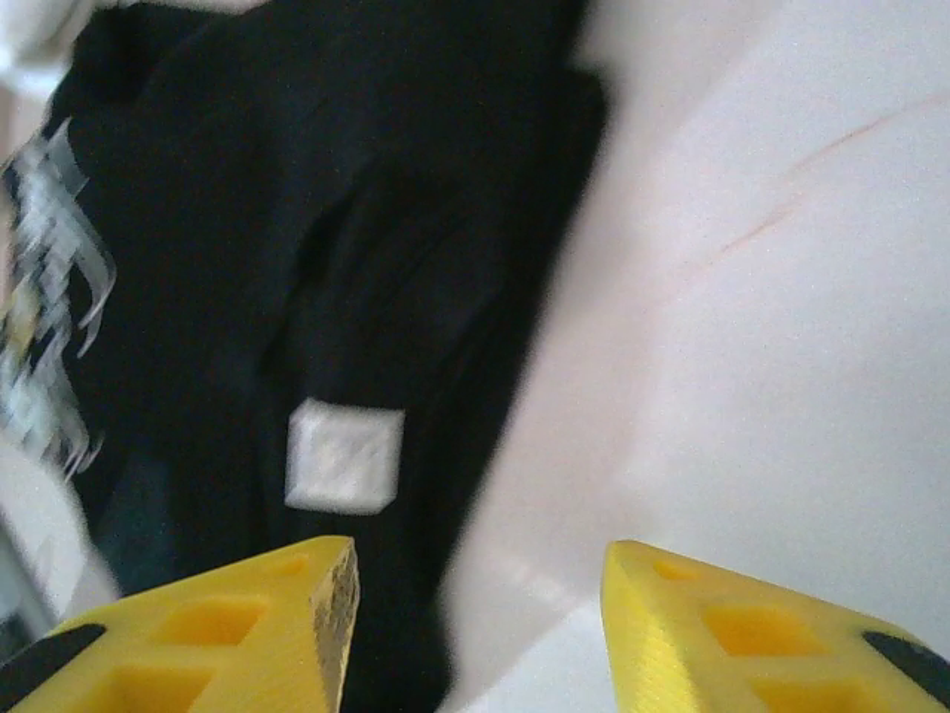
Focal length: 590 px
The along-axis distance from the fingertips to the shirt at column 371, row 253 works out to 3.1 in.
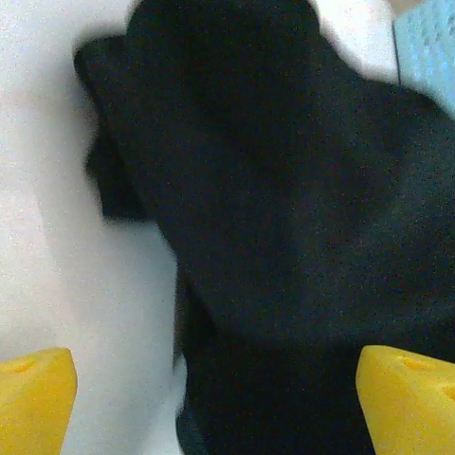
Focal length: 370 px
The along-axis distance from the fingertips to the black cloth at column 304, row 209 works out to 1.4 in.
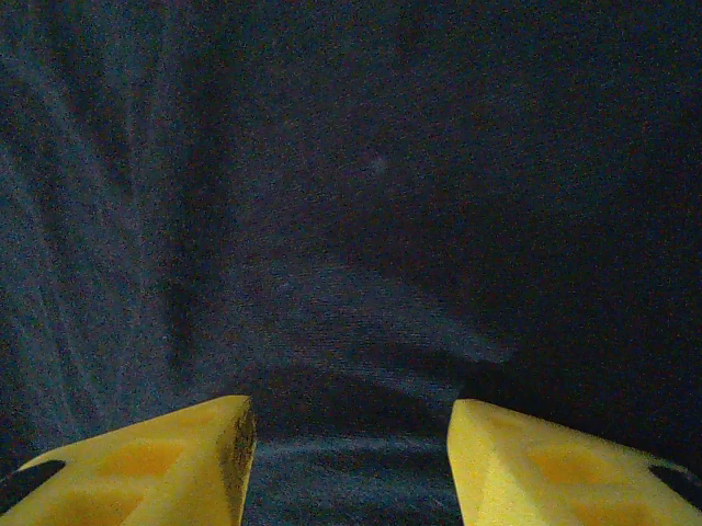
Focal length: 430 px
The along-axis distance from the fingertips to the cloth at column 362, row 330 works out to 0.5 in.
